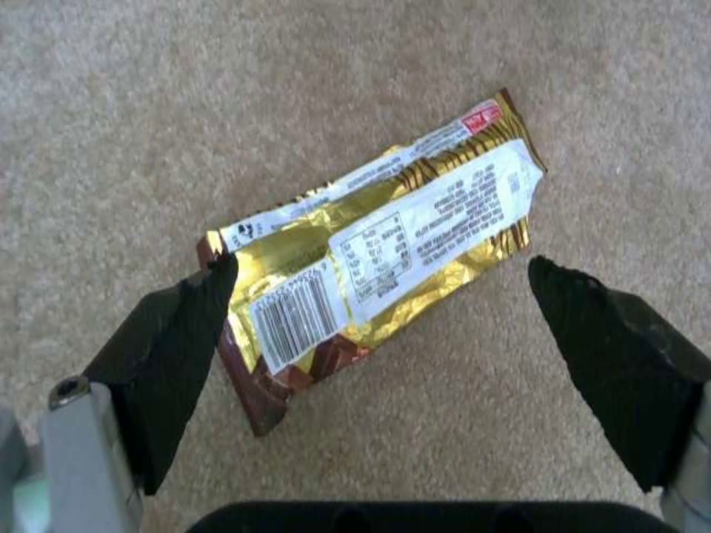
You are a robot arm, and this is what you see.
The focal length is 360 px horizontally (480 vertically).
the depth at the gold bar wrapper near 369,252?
17.0 cm
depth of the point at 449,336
19.1 cm
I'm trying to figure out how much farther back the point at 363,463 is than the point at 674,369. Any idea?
9.1 cm
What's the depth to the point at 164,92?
18.9 cm
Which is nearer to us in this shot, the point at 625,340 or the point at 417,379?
the point at 625,340
